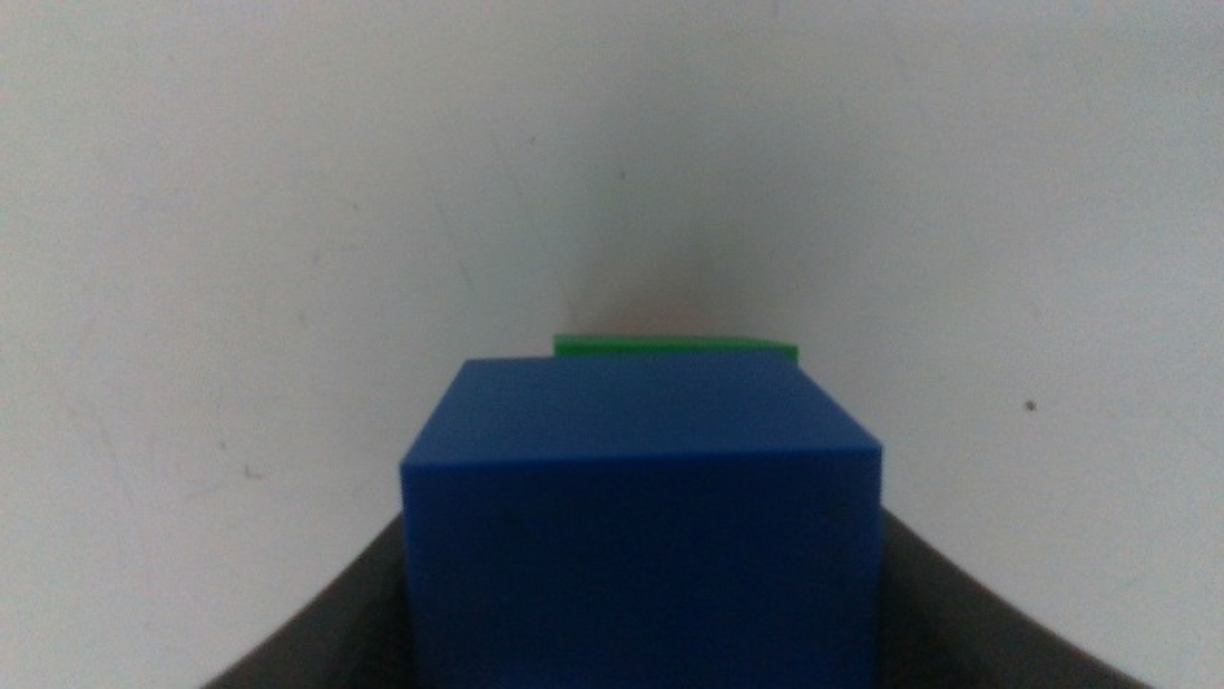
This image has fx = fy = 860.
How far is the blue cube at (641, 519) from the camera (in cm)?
10.1
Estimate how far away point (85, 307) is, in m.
0.265
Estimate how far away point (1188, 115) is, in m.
0.274
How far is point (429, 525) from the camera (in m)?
0.098
